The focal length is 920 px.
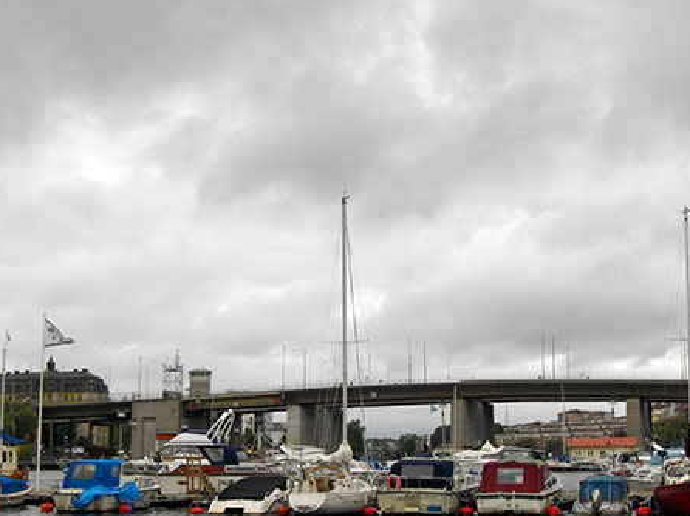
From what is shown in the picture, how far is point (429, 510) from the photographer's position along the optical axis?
5525 cm

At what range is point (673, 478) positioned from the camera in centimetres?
5898

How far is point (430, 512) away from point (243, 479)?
16389mm

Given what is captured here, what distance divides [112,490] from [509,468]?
28.4 metres

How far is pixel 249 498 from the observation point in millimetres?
63261

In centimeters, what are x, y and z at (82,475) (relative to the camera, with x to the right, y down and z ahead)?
(-1907, 1602, 6785)

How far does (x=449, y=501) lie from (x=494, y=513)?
291 cm

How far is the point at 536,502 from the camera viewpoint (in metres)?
55.4

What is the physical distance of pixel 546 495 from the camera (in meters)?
58.9

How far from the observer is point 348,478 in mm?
61331

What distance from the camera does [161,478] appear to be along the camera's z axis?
7378 cm

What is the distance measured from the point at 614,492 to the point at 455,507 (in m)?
11.5

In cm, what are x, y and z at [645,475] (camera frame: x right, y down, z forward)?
(2527, 1828, 7389)

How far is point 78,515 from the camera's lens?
2487 inches

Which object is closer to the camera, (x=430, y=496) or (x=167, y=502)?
(x=430, y=496)

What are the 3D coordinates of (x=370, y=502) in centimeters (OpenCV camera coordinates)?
(173, 1671, 6115)

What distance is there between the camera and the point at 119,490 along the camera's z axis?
65930mm

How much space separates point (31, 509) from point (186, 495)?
37.2 ft

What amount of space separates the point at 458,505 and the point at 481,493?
5.52 feet
